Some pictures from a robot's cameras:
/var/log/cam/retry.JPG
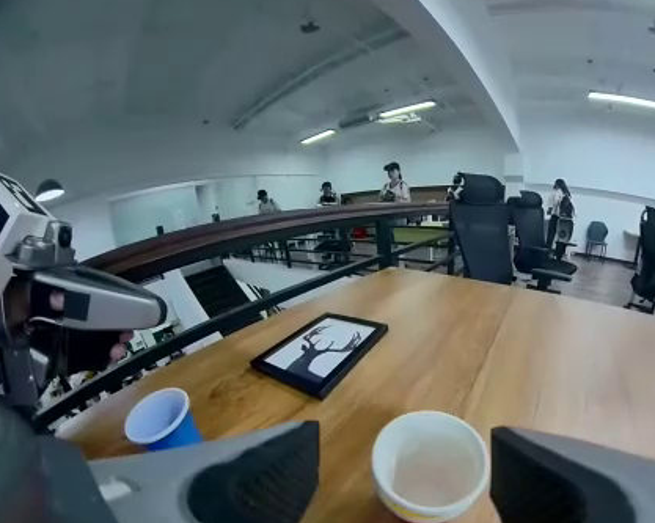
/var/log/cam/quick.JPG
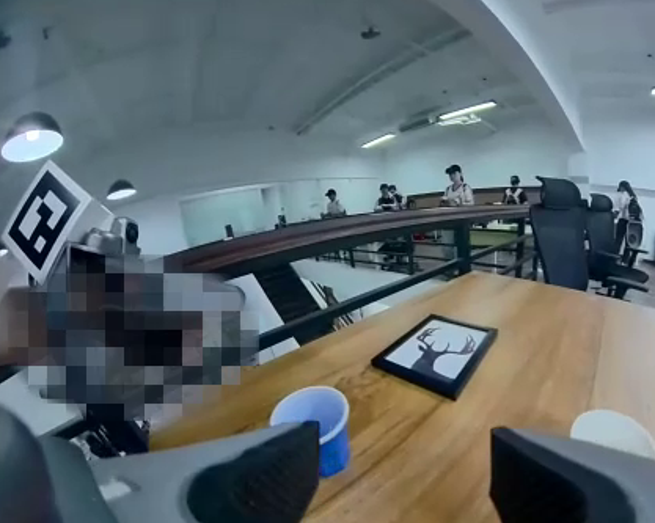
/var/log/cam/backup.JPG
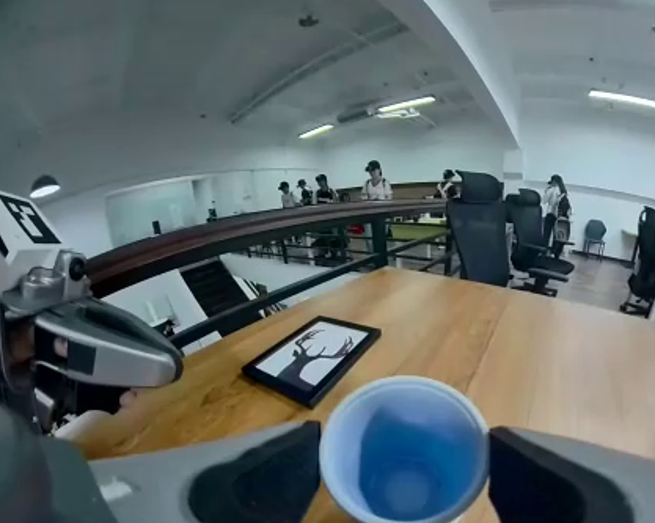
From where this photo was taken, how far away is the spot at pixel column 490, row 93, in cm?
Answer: The estimated depth of the spot at pixel column 490, row 93 from the camera is 189.9 centimeters.
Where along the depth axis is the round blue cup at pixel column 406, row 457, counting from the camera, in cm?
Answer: The round blue cup at pixel column 406, row 457 lies at roughly 8.8 centimeters from the camera.
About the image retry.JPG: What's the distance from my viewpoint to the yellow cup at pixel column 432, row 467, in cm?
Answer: Along the camera's viewing axis, the yellow cup at pixel column 432, row 467 is 11.5 centimeters out.
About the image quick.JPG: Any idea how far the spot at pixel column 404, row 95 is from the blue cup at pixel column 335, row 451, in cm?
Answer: The distance from the spot at pixel column 404, row 95 to the blue cup at pixel column 335, row 451 is 563.3 centimeters.
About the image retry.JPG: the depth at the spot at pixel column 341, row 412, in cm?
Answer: The camera is separated from the spot at pixel column 341, row 412 by 25.6 centimeters.
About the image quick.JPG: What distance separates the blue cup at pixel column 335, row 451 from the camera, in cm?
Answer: The z-distance from the camera to the blue cup at pixel column 335, row 451 is 17.6 centimeters.
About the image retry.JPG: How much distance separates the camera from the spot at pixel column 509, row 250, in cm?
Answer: From where the picture was taken, the spot at pixel column 509, row 250 is about 112.0 centimeters away.
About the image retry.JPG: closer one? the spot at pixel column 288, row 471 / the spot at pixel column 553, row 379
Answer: Of the spot at pixel column 288, row 471 and the spot at pixel column 553, row 379, the shallower in depth is the spot at pixel column 288, row 471.
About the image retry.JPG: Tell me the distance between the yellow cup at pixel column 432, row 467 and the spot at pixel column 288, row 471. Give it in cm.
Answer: The yellow cup at pixel column 432, row 467 and the spot at pixel column 288, row 471 sit about 12.7 centimeters from each other.
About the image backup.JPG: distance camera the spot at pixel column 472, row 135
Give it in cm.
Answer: Relative to the camera, the spot at pixel column 472, row 135 sits at a depth of 439.2 centimeters.
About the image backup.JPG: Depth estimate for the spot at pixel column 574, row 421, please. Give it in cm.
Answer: The camera is separated from the spot at pixel column 574, row 421 by 14.0 centimeters.
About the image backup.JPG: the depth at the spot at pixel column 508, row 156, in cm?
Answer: The distance between the lens and the spot at pixel column 508, row 156 is 393.1 centimeters.
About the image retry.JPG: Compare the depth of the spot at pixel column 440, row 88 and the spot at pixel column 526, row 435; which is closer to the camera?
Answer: Between the spot at pixel column 440, row 88 and the spot at pixel column 526, row 435, the one more in the foreground is the spot at pixel column 526, row 435.
